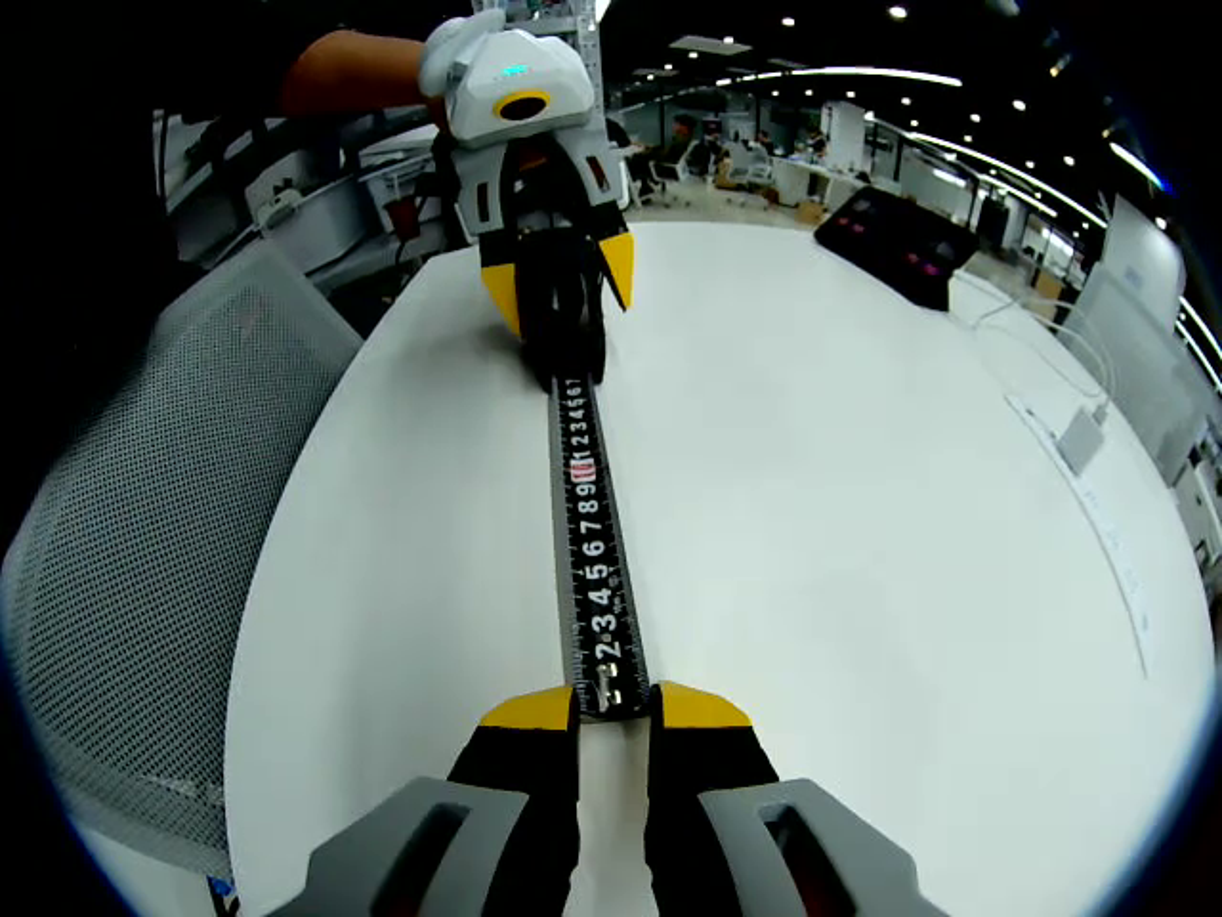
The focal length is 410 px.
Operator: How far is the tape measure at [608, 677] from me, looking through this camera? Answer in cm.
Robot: 12 centimetres
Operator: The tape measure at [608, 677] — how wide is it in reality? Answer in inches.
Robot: 1 inch
